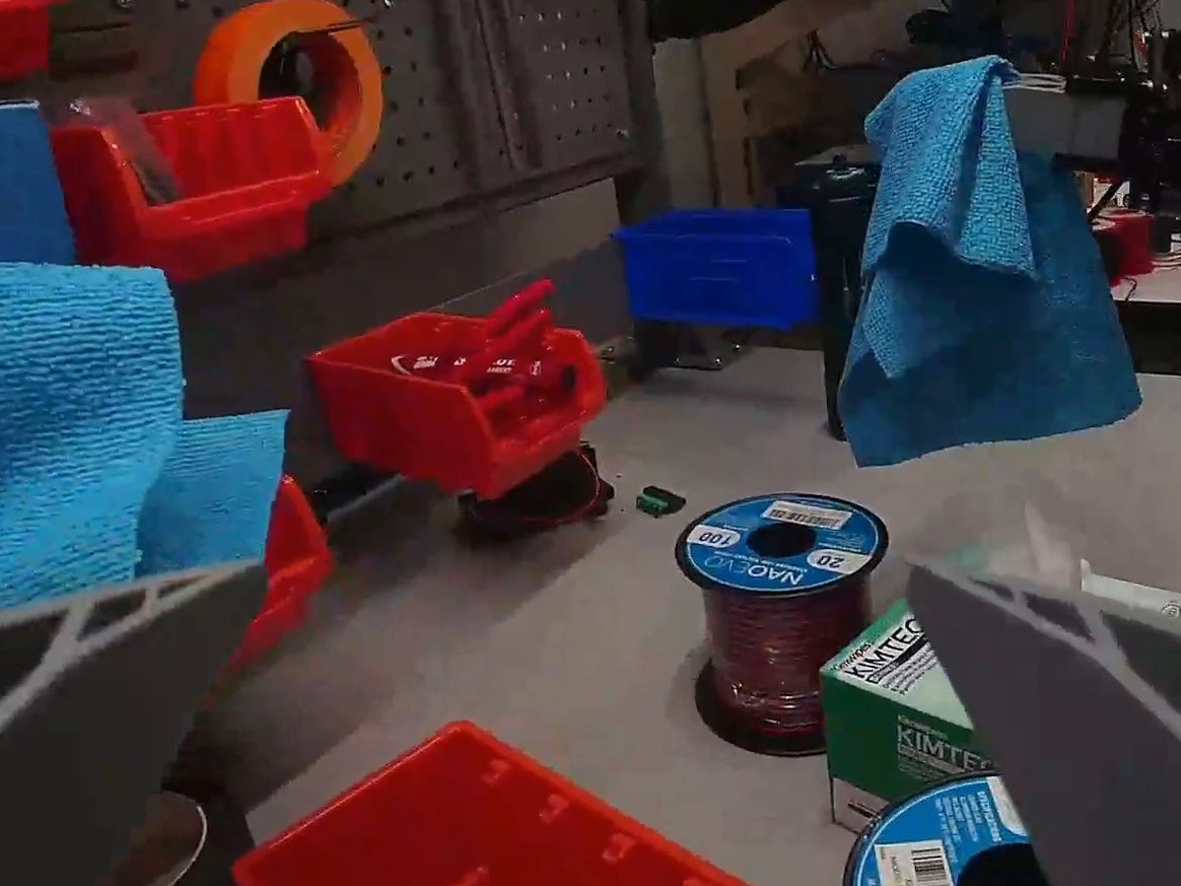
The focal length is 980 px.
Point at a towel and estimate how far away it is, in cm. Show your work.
Pixel: (984, 331)
Edge pixels: (929, 69), (997, 439)
Size in the image = √((997 − 929)² + (439 − 69)²) = 376 px
Actual size ≈ 17.0 cm
Depth = focal length × actual size / size in the image = 980 × 17.0 / 376 = 44.3 cm
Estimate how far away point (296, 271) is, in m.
0.648
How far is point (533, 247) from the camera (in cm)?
85.2
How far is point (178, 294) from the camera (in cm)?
58.1
